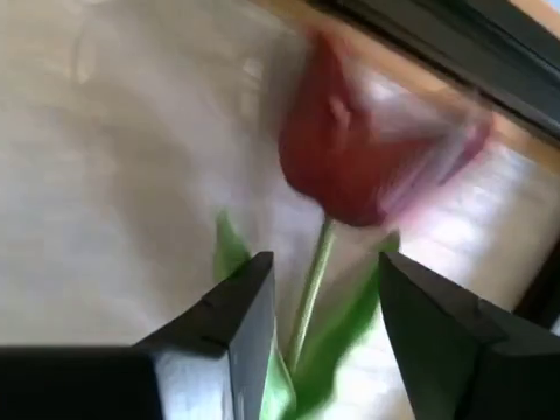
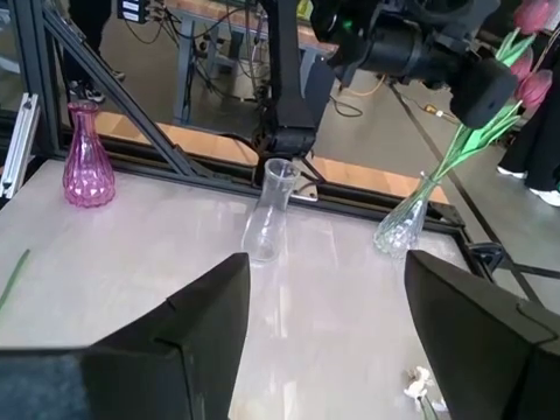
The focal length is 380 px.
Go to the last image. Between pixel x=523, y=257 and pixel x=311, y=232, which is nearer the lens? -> Pretty sure it's pixel x=311, y=232.
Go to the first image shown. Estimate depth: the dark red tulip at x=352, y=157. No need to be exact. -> Maybe 4 inches.
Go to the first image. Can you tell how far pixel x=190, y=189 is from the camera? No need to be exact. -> The depth is 5 inches.
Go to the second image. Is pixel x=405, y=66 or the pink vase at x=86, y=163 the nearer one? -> Pixel x=405, y=66, by the look of it.
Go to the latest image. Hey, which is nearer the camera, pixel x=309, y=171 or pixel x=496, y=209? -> Should be pixel x=309, y=171.
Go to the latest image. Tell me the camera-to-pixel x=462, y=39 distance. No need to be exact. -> Estimated at 15 inches.
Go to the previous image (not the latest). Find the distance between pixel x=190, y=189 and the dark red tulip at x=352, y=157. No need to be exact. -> roughly 2 inches
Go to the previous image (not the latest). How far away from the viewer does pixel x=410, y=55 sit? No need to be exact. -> I'd estimate 4 inches.
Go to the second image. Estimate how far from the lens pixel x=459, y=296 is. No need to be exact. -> 3 inches or so.
